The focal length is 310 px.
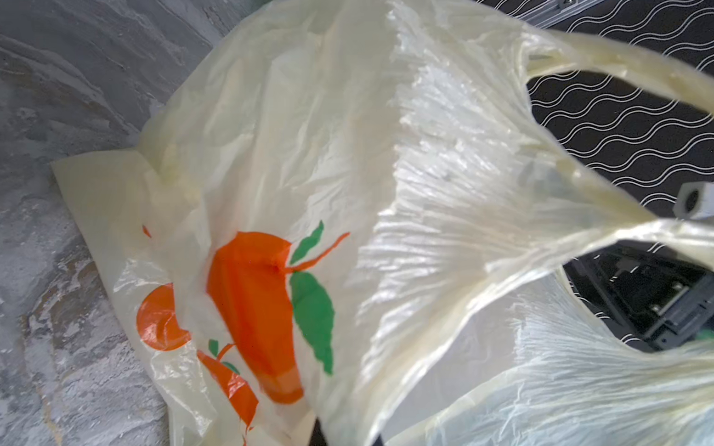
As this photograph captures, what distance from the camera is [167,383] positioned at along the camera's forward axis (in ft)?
0.678

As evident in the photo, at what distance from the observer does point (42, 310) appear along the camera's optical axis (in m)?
0.178

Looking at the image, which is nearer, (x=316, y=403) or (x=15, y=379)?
(x=316, y=403)

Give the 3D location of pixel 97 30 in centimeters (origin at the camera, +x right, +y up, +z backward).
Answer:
(-19.8, 13.7, -23.2)

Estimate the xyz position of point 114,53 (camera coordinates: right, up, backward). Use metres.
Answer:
(-0.190, 0.124, -0.238)

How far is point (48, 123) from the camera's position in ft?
0.648

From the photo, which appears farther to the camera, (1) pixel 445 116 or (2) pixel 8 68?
(2) pixel 8 68

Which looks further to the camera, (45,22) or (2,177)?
(45,22)

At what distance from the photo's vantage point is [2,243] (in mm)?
170

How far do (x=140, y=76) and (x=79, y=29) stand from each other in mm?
43

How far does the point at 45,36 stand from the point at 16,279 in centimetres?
15.3

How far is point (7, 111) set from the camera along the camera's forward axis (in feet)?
0.599

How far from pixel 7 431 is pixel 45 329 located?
0.161 feet

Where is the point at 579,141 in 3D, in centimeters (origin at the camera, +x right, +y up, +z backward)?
(47.8, 16.5, -67.7)

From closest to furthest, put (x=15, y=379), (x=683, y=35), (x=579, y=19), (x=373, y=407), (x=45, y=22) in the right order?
1. (x=373, y=407)
2. (x=15, y=379)
3. (x=45, y=22)
4. (x=683, y=35)
5. (x=579, y=19)

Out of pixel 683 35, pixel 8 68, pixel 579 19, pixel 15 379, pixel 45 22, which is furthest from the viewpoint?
pixel 579 19

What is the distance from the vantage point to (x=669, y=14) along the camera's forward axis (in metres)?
0.603

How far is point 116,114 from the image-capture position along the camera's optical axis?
23.2cm

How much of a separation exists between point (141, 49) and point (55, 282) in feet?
0.608

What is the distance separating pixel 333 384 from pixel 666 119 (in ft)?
2.688

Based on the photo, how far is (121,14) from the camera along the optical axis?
0.248m

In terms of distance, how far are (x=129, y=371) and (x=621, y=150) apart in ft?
2.776

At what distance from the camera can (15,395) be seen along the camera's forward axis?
163 millimetres
